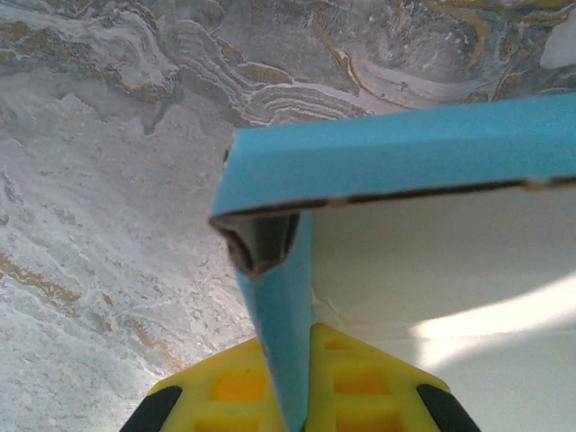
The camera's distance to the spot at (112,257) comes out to 125 mm.
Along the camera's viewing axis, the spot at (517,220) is 110 mm out.
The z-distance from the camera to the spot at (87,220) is 123 mm.
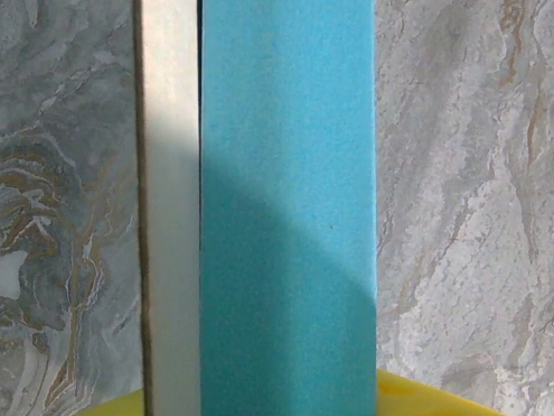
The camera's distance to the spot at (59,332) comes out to 190 mm.
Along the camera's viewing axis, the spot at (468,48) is 210 mm out.
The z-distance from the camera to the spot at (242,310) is 63 mm.
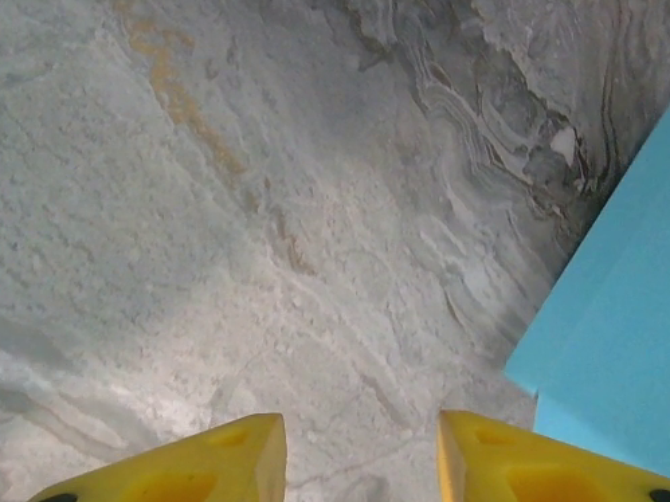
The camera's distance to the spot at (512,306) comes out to 292 mm.
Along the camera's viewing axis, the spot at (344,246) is 234 mm out.
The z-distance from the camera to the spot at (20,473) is 191 mm.
